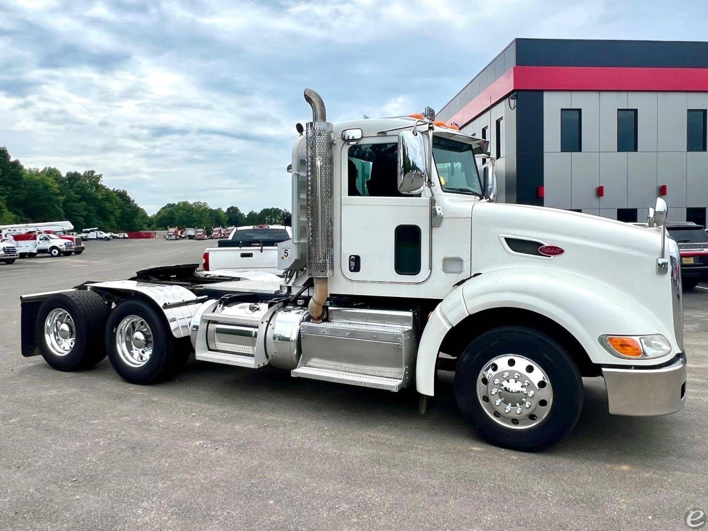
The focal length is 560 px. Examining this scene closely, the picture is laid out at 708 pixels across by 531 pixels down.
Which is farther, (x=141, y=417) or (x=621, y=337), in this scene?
(x=141, y=417)

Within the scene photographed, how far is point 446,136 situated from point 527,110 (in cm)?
1502

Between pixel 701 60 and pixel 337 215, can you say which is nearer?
pixel 337 215

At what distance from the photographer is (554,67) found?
61.2ft

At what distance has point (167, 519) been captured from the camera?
3.41 metres

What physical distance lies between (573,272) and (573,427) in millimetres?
1195

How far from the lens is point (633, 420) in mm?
5137

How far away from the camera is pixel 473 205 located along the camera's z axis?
485 cm

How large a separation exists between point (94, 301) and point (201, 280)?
1456 millimetres

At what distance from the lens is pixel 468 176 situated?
5445 mm

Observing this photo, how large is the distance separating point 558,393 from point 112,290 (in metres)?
5.21

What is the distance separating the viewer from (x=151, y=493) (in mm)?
3744

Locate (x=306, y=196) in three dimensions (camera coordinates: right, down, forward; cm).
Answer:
(-45, -65, 527)

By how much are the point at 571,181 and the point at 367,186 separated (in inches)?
634

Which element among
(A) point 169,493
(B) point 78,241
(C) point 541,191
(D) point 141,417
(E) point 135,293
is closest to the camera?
(A) point 169,493

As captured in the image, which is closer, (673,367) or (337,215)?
(673,367)

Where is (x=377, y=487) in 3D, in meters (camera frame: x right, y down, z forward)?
(0.16, 1.52, 3.81)

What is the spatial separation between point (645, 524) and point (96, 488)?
11.5ft

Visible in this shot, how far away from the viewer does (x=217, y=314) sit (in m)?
5.97

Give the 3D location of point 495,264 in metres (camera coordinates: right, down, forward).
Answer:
(1.18, -0.01, 4.68)

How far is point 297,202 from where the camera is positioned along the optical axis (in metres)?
5.37

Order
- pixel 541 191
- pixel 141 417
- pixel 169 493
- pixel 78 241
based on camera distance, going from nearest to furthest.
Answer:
pixel 169 493 → pixel 141 417 → pixel 541 191 → pixel 78 241

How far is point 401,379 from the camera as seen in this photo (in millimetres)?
4785
